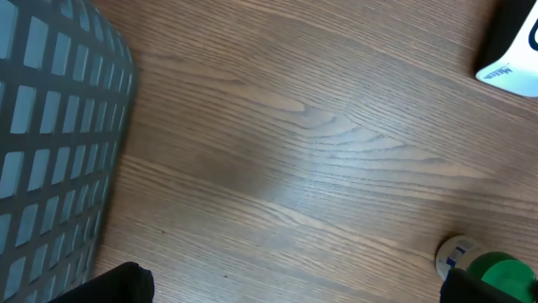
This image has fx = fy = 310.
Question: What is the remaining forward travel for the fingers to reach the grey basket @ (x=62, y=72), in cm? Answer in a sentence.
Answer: Along where the gripper points, the separation between its tips and the grey basket @ (x=62, y=72) is 12.4 centimetres.

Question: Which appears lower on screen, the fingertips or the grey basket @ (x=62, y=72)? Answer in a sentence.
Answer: In the picture, the fingertips appear lower than the grey basket @ (x=62, y=72).

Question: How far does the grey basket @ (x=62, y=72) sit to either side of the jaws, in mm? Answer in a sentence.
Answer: The off-center distance of the grey basket @ (x=62, y=72) from the gripper centerline is 141 millimetres left.

